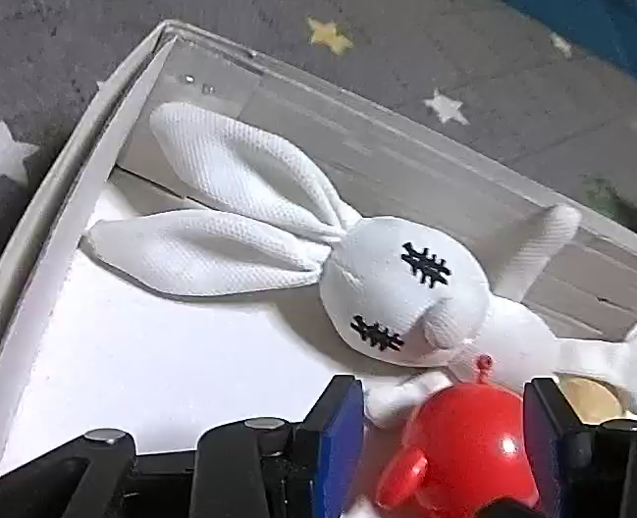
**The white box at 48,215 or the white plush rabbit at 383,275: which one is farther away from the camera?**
the white plush rabbit

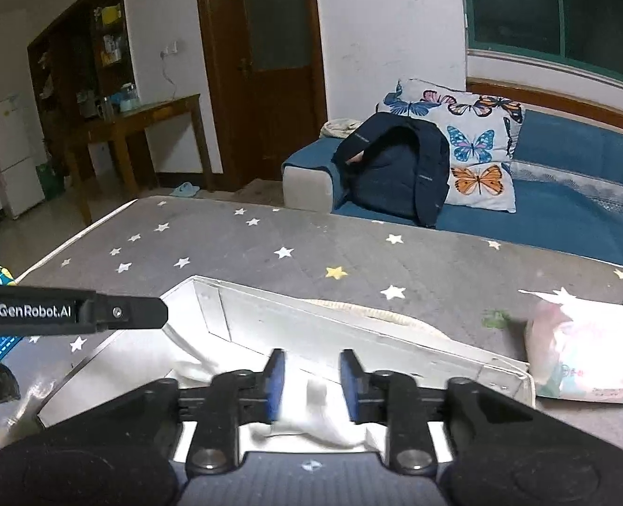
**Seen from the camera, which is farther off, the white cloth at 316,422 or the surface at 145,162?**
the surface at 145,162

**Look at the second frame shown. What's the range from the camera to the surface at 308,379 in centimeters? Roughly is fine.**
approximately 26 cm

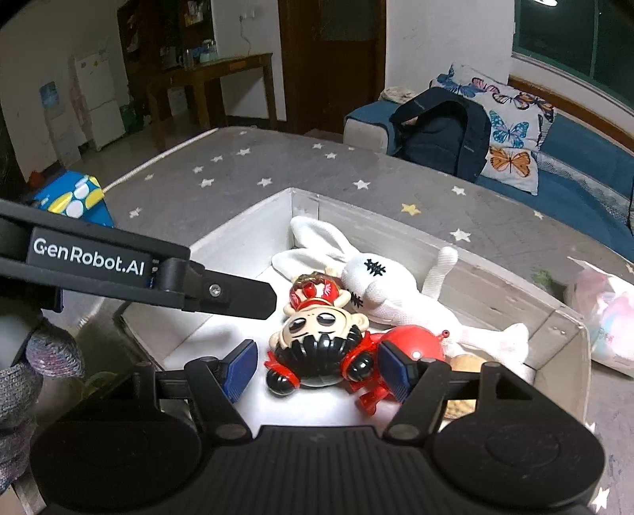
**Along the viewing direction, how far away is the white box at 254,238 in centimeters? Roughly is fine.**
approximately 26 cm

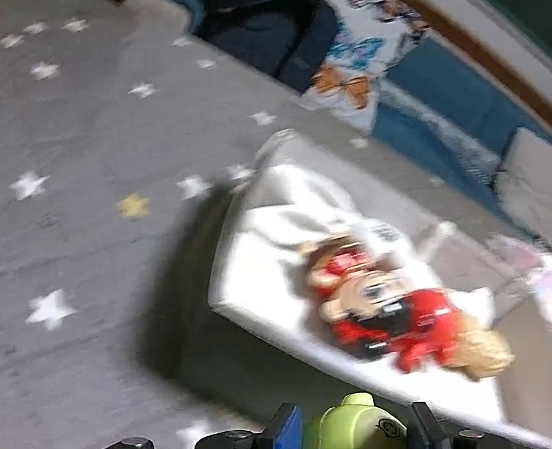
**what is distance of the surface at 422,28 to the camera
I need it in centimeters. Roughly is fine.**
approximately 164 cm

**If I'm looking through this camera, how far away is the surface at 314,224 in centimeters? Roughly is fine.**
approximately 35 cm

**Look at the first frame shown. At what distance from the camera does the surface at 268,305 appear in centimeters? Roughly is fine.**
approximately 26 cm

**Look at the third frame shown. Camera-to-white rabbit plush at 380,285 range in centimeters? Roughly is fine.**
approximately 20 cm

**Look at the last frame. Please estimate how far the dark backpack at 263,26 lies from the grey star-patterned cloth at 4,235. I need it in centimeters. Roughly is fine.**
approximately 115 cm

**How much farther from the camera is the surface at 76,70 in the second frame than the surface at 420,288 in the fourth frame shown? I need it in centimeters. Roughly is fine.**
259 cm

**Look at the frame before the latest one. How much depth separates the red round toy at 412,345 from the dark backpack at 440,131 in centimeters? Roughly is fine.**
approximately 83 cm

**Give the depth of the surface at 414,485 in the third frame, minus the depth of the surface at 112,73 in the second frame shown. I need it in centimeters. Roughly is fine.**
-252 cm

